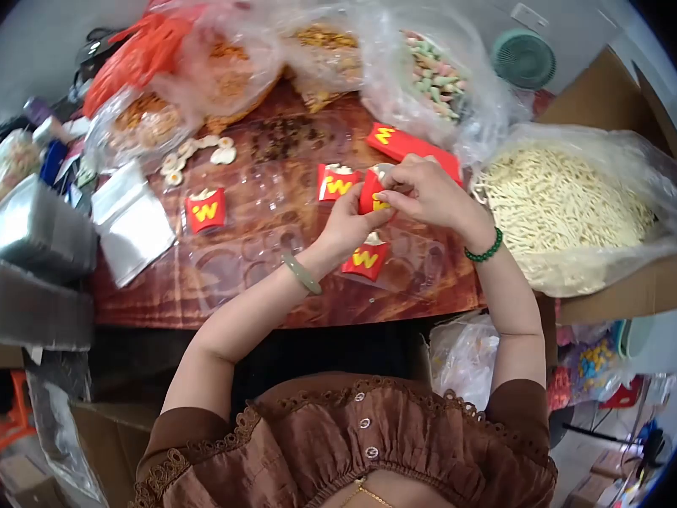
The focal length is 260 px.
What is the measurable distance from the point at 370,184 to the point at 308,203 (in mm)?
154

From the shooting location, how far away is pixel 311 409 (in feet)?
0.733

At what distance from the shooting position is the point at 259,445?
6.26 inches

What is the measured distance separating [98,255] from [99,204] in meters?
0.134

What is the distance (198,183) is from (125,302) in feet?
0.943

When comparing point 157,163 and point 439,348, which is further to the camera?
point 439,348

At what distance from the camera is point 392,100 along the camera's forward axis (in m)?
0.455

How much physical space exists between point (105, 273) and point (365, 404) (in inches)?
20.90

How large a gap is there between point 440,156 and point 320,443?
0.551 meters

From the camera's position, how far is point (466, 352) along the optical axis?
0.689 m

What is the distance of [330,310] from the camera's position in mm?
431

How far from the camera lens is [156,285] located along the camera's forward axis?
39.8cm

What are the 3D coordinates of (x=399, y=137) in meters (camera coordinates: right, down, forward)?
(0.131, -0.246, 0.499)

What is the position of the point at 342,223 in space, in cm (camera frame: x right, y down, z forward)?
(0.5, -3.8, 32.3)

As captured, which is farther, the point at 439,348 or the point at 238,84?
the point at 439,348

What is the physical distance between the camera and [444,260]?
471 millimetres

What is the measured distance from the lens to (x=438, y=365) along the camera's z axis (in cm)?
72.8

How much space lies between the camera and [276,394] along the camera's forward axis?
0.239 meters

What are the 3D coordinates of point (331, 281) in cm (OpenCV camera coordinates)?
(-1.2, 4.8, 44.5)

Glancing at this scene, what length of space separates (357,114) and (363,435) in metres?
0.598
